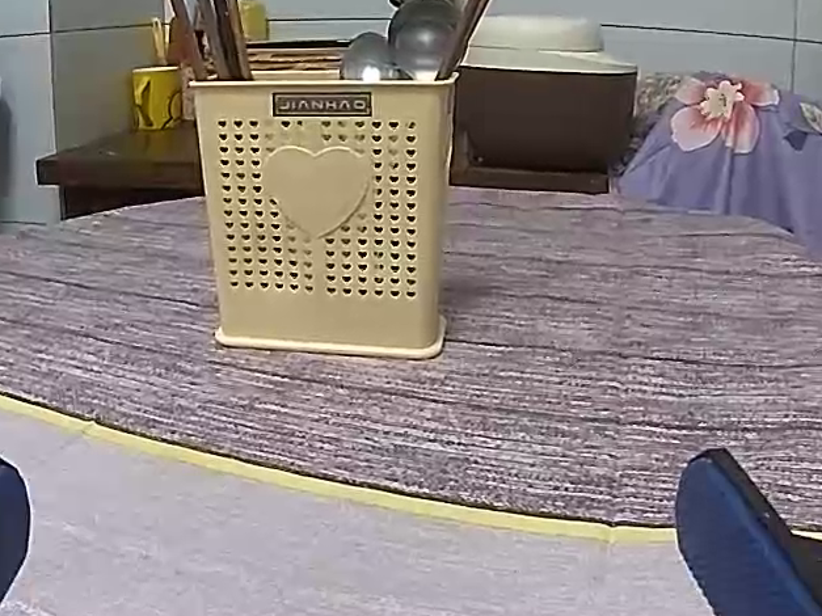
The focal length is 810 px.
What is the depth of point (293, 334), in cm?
46.4
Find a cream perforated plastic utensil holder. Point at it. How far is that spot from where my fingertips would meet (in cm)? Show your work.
Where the fingertips would meet: at (359, 449), depth ≈ 12.9 cm
Cream perforated plastic utensil holder: at (324, 178), depth ≈ 43.0 cm
Forward = object depth - fingertip depth = 43.0 - 12.9 = 30.1 cm
Right of the fingertips ≈ -1.6 cm
Down from the fingertips ≈ -6.2 cm
Distance = √(forward² + right² + down²) = √(30.1² + (-1.6)² + (-6.2)²) = 30.8 cm
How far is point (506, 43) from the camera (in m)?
0.93
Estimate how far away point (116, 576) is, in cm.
26.5
